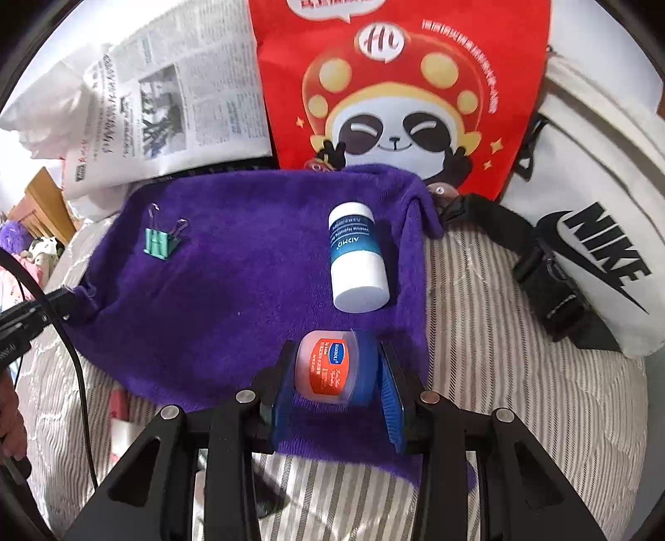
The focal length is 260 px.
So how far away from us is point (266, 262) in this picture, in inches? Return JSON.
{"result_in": 7.9}
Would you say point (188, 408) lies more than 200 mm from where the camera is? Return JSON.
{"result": false}
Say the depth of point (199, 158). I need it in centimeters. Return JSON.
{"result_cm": 21.6}
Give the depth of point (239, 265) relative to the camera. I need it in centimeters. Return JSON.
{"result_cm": 20.1}
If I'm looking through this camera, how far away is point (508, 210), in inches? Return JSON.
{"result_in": 7.7}
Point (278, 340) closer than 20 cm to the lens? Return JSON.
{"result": true}
